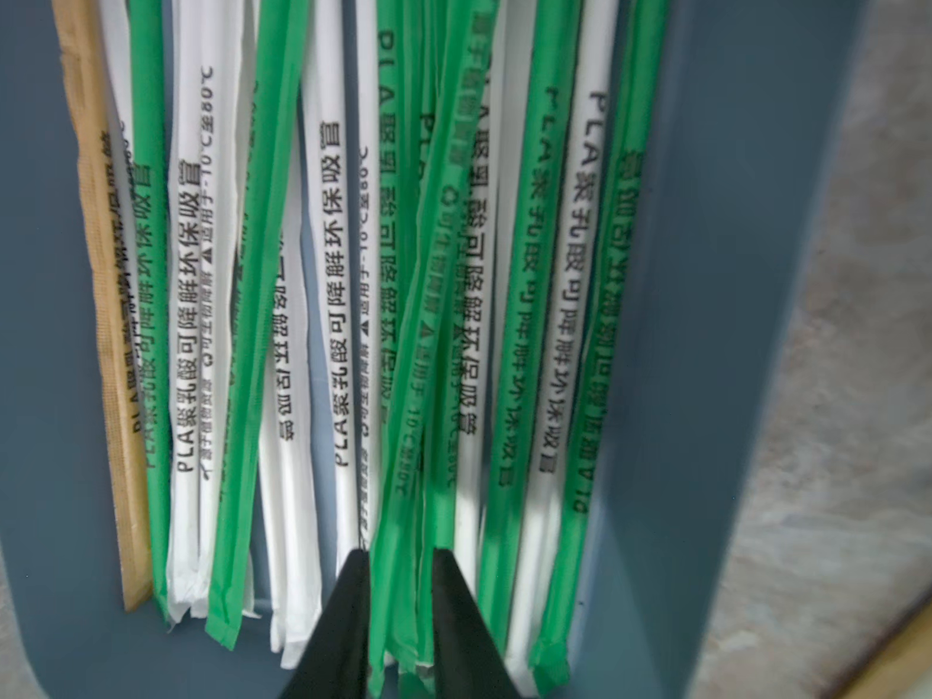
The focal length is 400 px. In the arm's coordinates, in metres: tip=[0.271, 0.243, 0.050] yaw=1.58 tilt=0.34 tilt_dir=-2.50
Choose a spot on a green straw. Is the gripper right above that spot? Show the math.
Green straw: pixel (612, 268)
Spot straight below the gripper: (435, 511)
Error right in the image ≈ 0.044 m
Error up in the image ≈ 0.067 m
Image right, in the arm's axes = (cos(yaw), sin(yaw)) = (cos(1.58), sin(1.58)) = (-0.009, 1.000)
Image up, in the arm's axes = (-sin(yaw), cos(yaw)) = (-1.000, -0.009)
Move = error right * image right + error up * image up = 0.044 * (-0.009, 1.000) + 0.067 * (-1.000, -0.009) = (-0.067, 0.043) m
New position = tip + move = (0.271, 0.243) + (-0.067, 0.043) = (0.204, 0.286) m
Length of the move = sqrt((-0.067)^2 + 0.043^2) = 0.080 m
Lined up (within 0.02 m)? 0.080 >= 0.02, so no
